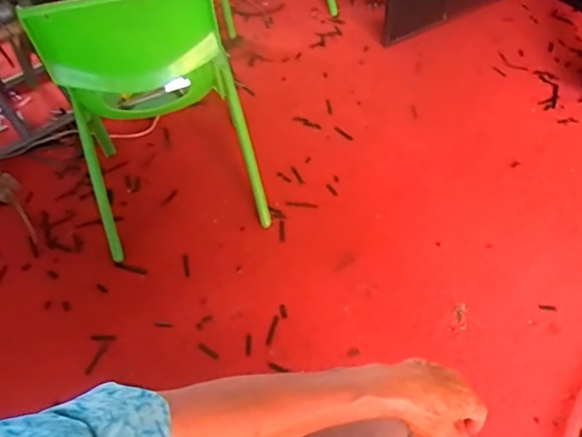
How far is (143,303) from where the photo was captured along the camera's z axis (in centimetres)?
111.0

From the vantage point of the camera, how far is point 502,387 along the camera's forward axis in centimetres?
93.4

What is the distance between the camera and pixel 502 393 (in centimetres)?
92.8

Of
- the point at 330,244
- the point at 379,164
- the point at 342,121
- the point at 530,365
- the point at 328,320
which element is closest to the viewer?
the point at 530,365

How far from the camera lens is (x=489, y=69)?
1.572m

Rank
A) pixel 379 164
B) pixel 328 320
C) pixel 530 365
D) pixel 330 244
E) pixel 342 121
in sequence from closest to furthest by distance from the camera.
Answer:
1. pixel 530 365
2. pixel 328 320
3. pixel 330 244
4. pixel 379 164
5. pixel 342 121

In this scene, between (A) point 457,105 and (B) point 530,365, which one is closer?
(B) point 530,365

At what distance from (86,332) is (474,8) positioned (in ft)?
4.791

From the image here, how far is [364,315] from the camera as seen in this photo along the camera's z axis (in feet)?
3.464

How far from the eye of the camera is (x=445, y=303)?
3.476 feet

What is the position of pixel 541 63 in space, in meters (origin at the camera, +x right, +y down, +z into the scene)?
(0.707, -0.438, 1.545)

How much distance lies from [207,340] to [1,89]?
1115 millimetres

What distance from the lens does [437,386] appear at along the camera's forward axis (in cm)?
45.5

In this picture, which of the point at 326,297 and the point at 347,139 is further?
the point at 347,139

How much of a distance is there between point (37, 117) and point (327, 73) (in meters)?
0.866

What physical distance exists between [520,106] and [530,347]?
2.328 feet

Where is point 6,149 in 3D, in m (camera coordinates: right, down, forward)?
(-0.751, -0.181, 1.485)

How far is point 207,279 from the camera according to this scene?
1125 millimetres

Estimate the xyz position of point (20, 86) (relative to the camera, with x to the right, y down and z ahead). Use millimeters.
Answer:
(-770, -375, 1606)

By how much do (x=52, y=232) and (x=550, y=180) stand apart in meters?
1.162

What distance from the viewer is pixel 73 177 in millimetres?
1407

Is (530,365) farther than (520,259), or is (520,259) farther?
(520,259)

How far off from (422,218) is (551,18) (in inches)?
37.01
